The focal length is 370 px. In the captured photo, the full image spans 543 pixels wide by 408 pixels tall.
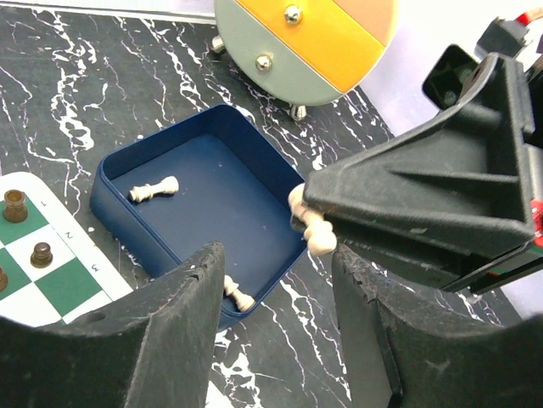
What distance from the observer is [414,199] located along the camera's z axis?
0.462 feet

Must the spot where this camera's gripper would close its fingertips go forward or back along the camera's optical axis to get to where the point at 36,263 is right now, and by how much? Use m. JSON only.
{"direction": "forward", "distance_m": 0.147}

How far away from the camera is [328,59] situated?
46.9 cm

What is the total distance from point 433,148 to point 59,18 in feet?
1.568

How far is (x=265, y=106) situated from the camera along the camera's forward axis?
1.812 ft

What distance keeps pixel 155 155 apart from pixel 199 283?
1.073 feet

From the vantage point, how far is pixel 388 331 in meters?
0.070

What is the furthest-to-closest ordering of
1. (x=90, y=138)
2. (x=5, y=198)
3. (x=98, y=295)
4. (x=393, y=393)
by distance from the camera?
(x=90, y=138) → (x=98, y=295) → (x=5, y=198) → (x=393, y=393)

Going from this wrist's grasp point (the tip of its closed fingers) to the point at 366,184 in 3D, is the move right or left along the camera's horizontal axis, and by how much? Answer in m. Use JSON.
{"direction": "right", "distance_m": 0.034}

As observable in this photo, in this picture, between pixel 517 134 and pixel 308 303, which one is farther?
pixel 308 303

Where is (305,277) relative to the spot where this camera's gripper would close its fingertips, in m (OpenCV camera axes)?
(0.038, 0.067, 0.278)

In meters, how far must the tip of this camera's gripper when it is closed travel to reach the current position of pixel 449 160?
0.082

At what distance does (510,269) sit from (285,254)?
0.296m

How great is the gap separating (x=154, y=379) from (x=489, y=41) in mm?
241

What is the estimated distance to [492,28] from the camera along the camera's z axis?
0.209 m

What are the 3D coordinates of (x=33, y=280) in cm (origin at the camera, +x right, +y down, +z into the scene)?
(-18.8, 6.0, 29.3)

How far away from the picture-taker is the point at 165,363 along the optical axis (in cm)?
7.5

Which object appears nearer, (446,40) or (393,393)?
(393,393)

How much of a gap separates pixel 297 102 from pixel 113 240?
315mm

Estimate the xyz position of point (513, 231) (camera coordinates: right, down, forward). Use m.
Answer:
(0.085, 0.010, 0.124)

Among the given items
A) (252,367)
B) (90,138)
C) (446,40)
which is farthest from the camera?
(446,40)

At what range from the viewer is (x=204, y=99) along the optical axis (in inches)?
19.53

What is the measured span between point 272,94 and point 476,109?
1.330 ft

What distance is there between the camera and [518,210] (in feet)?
0.429

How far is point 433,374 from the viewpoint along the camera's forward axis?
0.051 meters

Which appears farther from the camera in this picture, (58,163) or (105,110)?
(105,110)

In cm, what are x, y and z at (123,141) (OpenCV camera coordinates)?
(-16.0, -6.7, 40.2)
